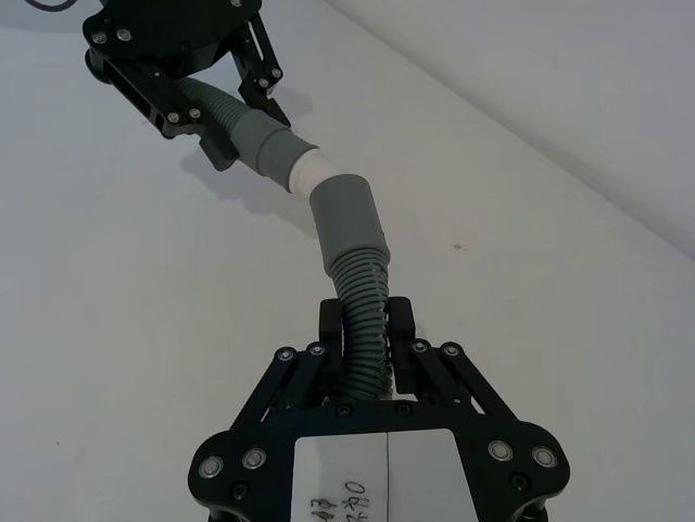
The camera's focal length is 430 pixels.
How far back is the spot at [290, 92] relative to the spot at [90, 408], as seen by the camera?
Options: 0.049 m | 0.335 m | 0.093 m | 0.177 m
0.177 m
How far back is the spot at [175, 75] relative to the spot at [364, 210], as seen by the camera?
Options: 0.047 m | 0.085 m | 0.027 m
0.027 m
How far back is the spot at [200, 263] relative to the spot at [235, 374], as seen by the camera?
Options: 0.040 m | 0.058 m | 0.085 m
0.040 m
